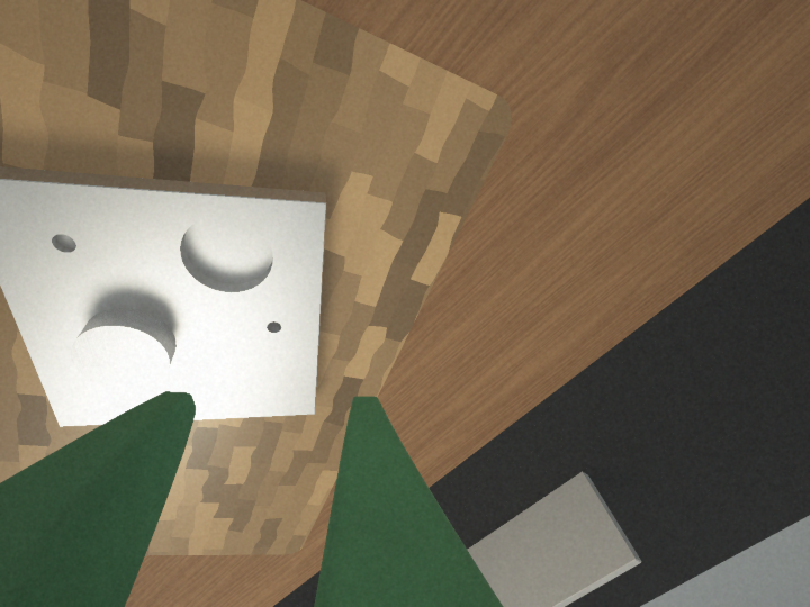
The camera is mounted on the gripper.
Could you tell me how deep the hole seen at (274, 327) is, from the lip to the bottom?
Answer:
0.7 cm
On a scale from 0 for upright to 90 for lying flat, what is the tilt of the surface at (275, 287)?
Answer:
90 deg
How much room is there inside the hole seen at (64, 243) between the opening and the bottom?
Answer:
0.5 cm
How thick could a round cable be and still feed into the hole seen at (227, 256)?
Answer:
5.4 cm
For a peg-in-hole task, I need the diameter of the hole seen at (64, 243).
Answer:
1.2 cm
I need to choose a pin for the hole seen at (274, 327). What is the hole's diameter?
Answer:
1.0 cm
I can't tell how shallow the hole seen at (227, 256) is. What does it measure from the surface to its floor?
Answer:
1.1 cm
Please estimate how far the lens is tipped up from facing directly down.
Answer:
36 deg
